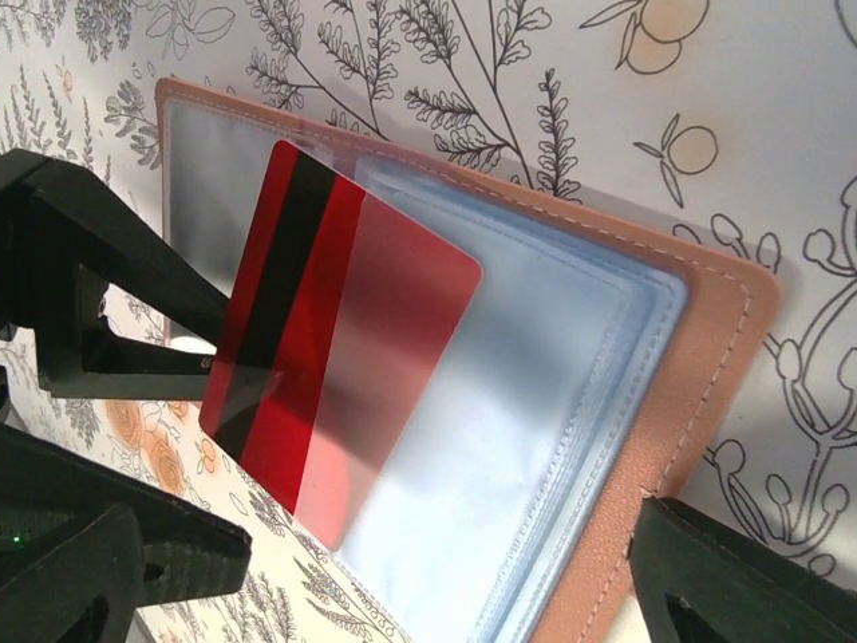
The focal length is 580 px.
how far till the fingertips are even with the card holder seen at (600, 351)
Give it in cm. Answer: 1.3 centimeters
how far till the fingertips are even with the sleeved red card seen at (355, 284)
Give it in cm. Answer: 4.0 centimeters
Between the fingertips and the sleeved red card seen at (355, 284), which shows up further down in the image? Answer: The fingertips
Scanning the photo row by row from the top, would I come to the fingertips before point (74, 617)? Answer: Yes
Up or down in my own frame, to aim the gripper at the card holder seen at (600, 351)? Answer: Up
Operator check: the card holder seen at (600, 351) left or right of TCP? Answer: Right
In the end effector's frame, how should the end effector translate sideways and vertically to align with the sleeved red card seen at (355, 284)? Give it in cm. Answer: Left: 0.8 centimeters, then up: 2.8 centimeters
